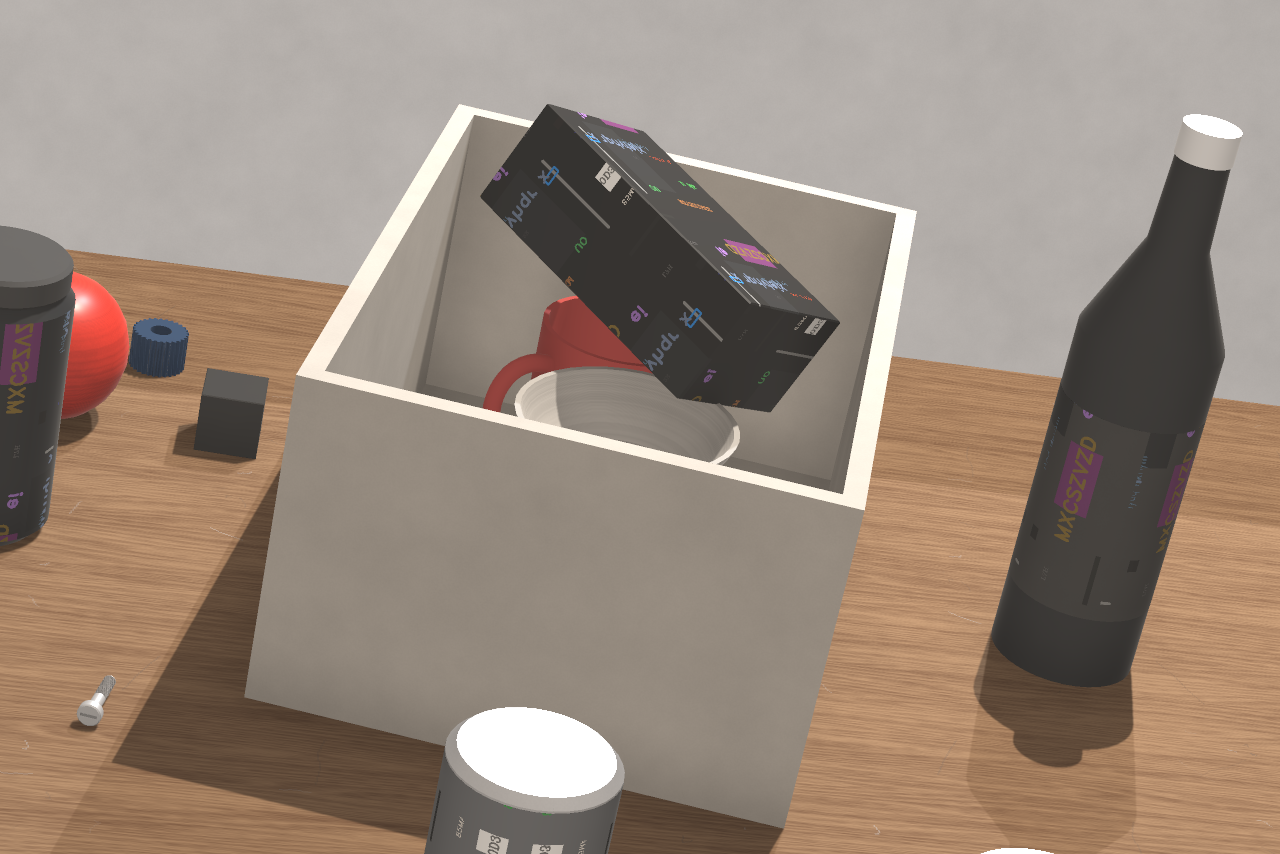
**is the cube at pixel column 231, row 413 nearer to camera compared to the bolt at pixel column 94, row 706**
nope

**At what distance from the camera does the bottle at pixel column 1122, row 436 appear? No need to be exact.**
1.6 meters

**Tell me the distance between the camera and the gear at pixel column 158, row 347. No need to be exact.**
1.7 meters

**Can you tell how far pixel column 973, row 339 is from the camera? No need to be exact.**
2.1 meters

